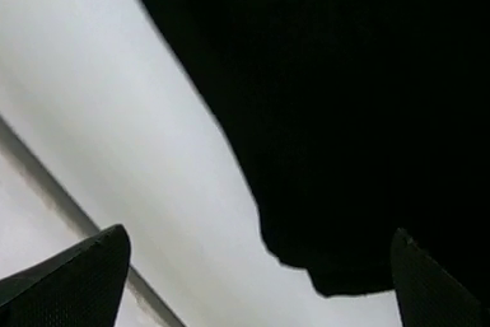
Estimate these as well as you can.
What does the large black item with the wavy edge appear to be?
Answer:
A piece of dark cloth
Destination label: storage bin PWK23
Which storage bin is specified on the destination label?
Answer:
The label specifies storage bin PWK23.
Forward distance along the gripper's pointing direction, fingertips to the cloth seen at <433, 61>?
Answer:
Something like 61 mm.
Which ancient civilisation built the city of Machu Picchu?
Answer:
The Inca
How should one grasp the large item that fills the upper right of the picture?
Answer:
Pinch it gently by its edge
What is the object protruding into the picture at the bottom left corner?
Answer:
A gripper finger
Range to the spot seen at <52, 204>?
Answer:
I'd estimate 302 mm.
